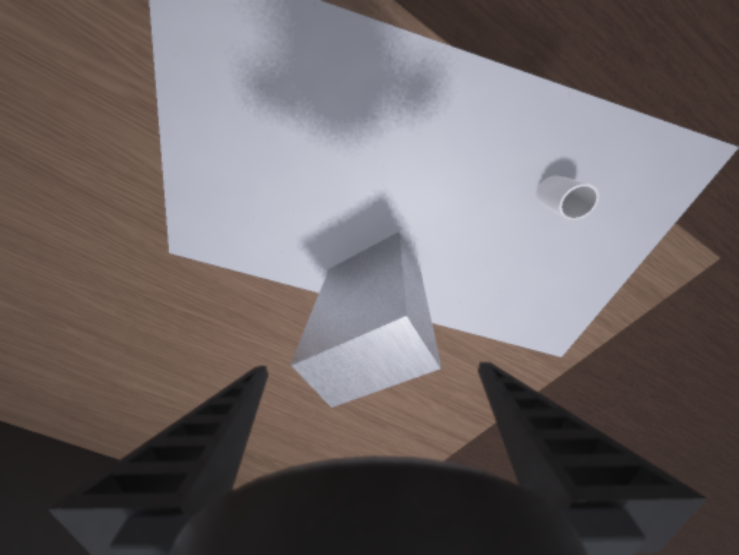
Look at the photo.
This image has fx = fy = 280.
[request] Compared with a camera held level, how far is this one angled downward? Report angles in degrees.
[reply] About 61 deg.
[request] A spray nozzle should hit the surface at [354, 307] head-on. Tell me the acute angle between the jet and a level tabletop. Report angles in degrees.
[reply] About 0 deg.
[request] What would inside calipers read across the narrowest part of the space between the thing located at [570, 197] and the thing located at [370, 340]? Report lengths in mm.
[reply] About 162 mm.
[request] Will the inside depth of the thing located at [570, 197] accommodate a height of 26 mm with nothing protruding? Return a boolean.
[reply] True
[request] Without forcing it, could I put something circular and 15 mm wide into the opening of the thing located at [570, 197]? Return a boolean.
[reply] True
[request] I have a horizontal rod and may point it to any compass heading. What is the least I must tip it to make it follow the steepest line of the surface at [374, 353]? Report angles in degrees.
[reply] About 0 deg.
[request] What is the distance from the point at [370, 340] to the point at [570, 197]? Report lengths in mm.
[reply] About 287 mm.
